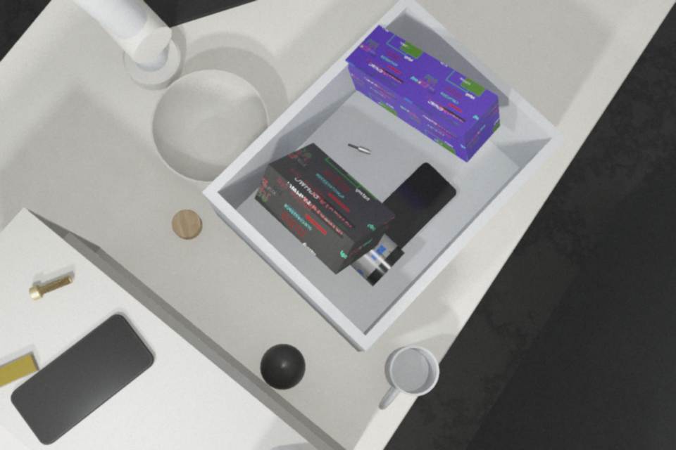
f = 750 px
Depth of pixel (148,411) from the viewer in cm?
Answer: Depth: 81.9 centimeters.
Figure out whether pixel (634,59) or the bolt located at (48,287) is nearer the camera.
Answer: The bolt located at (48,287) sits closer.
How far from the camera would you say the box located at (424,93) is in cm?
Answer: About 98.2 centimeters.
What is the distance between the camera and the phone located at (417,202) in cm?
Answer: 116.7 centimeters.
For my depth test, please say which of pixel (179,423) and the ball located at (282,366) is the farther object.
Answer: The ball located at (282,366) is deeper.
